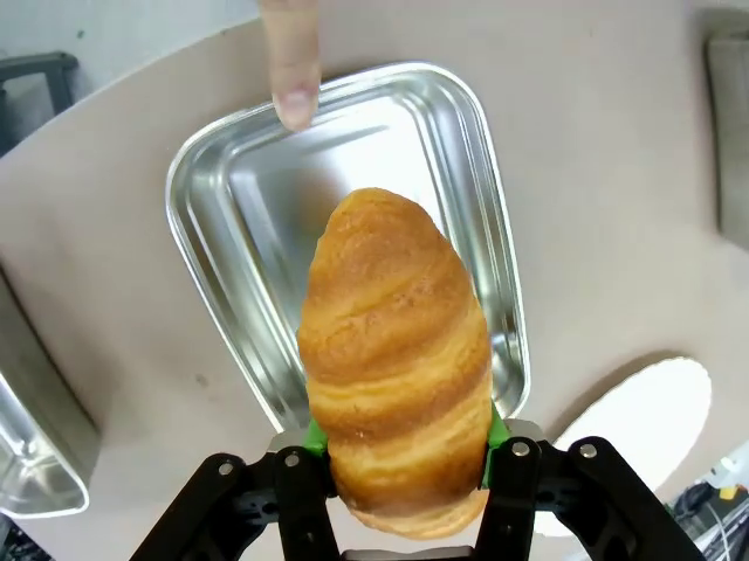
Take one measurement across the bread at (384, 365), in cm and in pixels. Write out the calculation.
True size ≈ 4.8 cm
Edge pixels: (307, 377), (489, 349)
Size in pixels = √((489 - 307)² + (377 - 349)²) = 184 px
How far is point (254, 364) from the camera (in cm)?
18.6
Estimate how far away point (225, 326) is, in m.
0.17
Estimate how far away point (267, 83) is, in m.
0.18
